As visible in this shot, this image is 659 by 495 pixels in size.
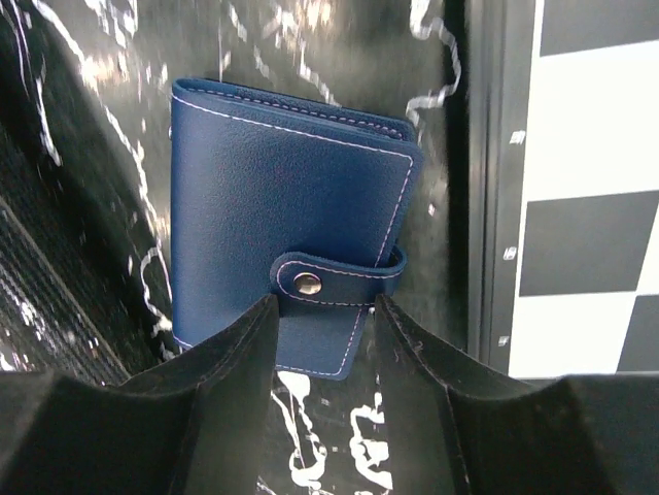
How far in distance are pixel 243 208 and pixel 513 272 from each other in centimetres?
8.7

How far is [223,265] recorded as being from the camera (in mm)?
141

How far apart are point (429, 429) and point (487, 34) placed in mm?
89

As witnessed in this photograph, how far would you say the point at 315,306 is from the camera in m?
0.146

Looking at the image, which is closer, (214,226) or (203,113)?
(203,113)

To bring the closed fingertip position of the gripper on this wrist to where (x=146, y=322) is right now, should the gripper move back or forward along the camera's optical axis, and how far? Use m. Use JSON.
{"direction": "forward", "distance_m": 0.034}

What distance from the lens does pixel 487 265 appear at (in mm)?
126

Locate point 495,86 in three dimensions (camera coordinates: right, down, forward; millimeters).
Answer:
(42, -42, 101)

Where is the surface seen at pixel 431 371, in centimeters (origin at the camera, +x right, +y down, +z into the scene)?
(2.0, 2.4, 8.0)

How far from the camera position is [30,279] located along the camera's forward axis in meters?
0.132

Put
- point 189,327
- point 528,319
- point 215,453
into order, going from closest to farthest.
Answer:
point 215,453 < point 528,319 < point 189,327

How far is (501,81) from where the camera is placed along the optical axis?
101mm

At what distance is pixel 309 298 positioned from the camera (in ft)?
0.463

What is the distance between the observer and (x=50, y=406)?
33mm

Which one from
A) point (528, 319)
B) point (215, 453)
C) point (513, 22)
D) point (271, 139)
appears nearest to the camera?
point (215, 453)

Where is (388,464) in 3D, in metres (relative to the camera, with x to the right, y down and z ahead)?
(0.032, 0.115, 0.216)

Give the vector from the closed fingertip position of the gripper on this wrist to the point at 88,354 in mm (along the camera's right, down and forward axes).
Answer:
(-89, 19, 0)

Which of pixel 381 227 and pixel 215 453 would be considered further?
pixel 381 227

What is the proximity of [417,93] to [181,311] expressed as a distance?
4.53 inches

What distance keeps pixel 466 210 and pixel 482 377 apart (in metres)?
0.060

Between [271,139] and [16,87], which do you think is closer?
[271,139]

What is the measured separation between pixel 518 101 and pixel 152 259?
14.2cm

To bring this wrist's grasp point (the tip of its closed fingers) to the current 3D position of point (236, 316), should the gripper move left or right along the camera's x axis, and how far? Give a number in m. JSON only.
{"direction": "left", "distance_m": 0.034}

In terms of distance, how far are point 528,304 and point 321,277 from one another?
69 millimetres

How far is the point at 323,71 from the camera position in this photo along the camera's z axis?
12.3cm

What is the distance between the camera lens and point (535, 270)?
12.5 cm

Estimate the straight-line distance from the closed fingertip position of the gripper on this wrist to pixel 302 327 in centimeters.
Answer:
1.3
